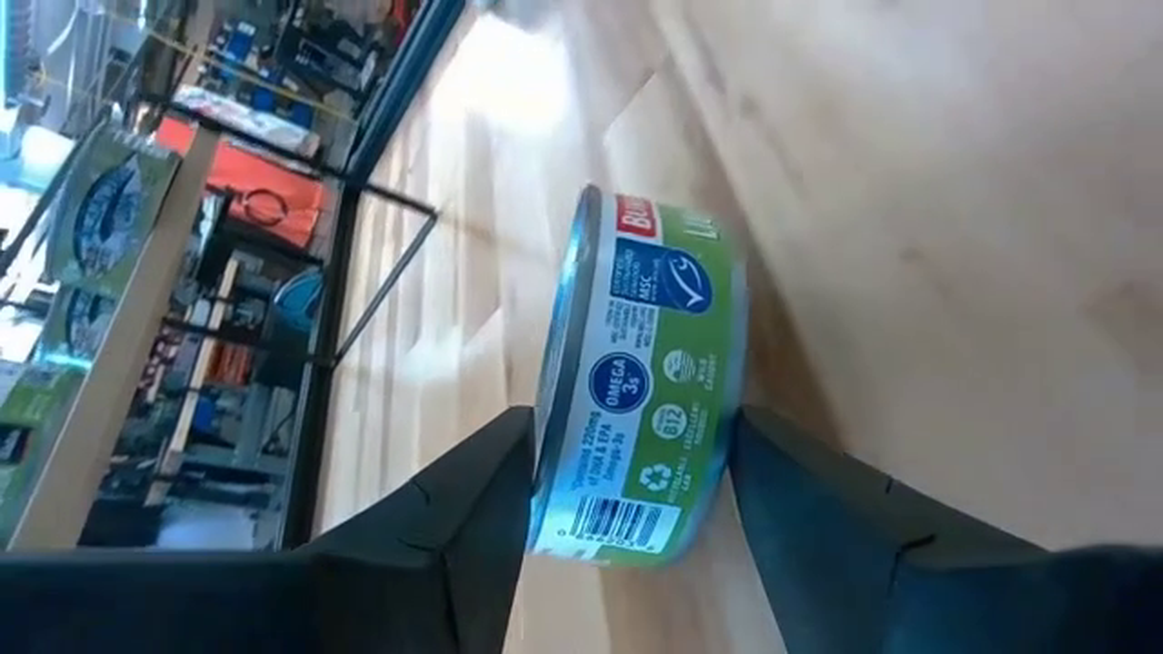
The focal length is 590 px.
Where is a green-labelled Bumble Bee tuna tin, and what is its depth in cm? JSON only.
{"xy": [640, 391], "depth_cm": 10.1}
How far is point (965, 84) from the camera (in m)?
0.13
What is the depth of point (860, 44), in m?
0.15
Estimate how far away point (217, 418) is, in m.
3.42
